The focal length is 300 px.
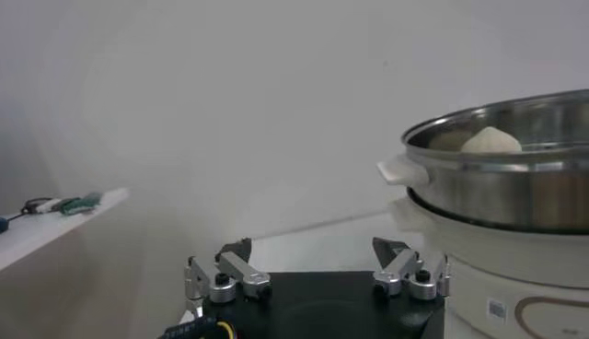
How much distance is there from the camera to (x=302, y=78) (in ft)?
2.046

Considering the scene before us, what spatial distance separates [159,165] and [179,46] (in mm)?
254

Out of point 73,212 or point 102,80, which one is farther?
point 102,80

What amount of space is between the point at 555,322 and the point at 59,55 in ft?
2.823

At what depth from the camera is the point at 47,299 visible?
75.4 centimetres

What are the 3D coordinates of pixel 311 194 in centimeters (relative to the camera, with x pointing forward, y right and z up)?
(69.5, 3.5, -5.5)

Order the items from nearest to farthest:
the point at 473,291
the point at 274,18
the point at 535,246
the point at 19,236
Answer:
the point at 535,246 → the point at 473,291 → the point at 19,236 → the point at 274,18

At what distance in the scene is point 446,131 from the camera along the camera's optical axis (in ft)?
1.538

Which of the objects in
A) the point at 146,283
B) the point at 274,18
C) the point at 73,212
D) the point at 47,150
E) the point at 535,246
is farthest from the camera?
the point at 146,283

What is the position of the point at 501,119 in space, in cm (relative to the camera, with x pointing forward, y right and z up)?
(47.1, 32.2, 8.1)

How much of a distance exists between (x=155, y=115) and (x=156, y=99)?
0.033m

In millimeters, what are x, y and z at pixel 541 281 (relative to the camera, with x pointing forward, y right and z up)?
(265, 217, -97)

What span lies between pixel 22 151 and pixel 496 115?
3.041 ft

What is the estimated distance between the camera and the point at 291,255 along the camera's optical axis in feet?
2.025

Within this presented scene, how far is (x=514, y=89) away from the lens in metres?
0.635

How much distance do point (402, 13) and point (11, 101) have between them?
817mm

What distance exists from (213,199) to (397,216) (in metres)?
0.444

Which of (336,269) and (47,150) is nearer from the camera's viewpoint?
(336,269)

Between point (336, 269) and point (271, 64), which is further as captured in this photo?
point (271, 64)

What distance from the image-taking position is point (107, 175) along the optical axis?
0.669 m

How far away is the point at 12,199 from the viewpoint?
2.221ft

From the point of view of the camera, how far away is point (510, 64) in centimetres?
62.1

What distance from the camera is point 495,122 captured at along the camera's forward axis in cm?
47.2
